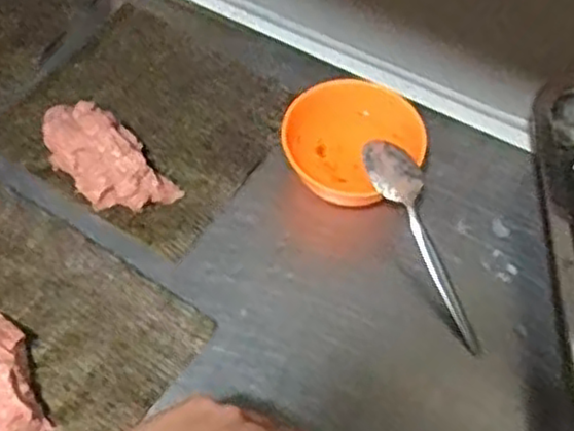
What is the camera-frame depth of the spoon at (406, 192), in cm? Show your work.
Edge pixels: (363, 147), (479, 348)
Physical size parallel to the image plane ≈ 16.8 cm
Size in the image = sqrt((479 - 363)^2 + (348 - 147)^2) = 232 px
Focal length ≈ 750 px
Distance from the camera = focal length * physical size / size in the image = 750 * 16.8 / 232 = 54.3 cm
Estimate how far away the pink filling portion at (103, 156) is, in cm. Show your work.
Edge pixels: (51, 106), (147, 206)
Physical size parallel to the image plane ≈ 10.8 cm
Size in the image = sqrt((147 - 51)^2 + (206 - 106)^2) = 139 px
Distance from the camera = focal length * physical size / size in the image = 750 * 10.8 / 139 = 58.3 cm
